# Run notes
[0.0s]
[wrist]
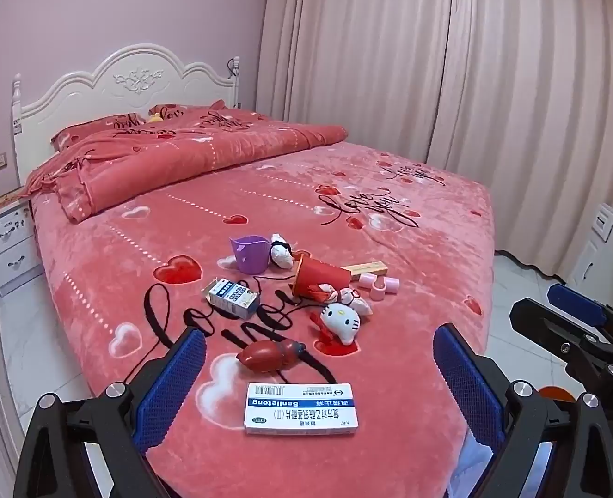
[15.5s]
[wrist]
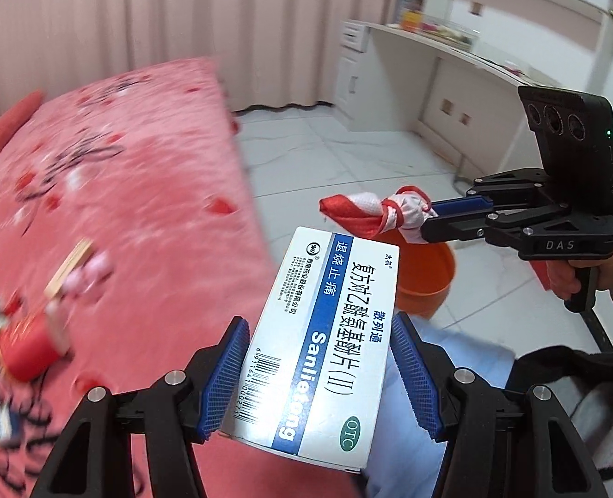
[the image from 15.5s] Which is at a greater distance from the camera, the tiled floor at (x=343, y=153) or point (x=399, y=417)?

the tiled floor at (x=343, y=153)

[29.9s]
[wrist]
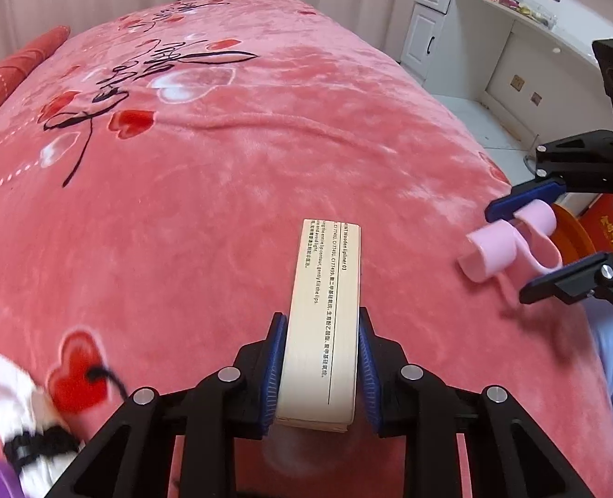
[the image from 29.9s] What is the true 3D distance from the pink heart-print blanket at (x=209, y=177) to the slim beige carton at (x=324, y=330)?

0.123 m

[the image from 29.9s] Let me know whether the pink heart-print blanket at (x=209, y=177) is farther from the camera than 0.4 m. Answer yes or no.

no

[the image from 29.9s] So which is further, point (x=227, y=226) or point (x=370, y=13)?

point (x=370, y=13)

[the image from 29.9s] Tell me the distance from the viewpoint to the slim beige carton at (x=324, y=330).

0.102 m

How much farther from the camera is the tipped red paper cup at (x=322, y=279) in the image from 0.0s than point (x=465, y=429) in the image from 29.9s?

0.344 m

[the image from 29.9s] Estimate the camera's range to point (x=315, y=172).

0.176 m

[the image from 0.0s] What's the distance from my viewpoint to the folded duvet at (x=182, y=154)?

0.855 m

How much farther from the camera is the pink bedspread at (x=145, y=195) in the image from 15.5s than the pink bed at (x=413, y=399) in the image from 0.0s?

0.088 m

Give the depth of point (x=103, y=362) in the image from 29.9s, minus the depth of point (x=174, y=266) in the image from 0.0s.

-0.375 m

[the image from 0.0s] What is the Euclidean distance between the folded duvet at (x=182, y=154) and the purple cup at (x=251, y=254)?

0.609 m

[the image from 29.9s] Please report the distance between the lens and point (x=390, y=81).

0.278 m

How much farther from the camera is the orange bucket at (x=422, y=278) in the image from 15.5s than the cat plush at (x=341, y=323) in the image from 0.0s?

0.333 m

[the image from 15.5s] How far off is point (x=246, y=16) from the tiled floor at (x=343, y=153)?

1.059 m

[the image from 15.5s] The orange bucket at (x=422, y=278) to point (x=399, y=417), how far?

0.544 m

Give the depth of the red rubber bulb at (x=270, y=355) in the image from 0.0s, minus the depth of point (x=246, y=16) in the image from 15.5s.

-0.937 m

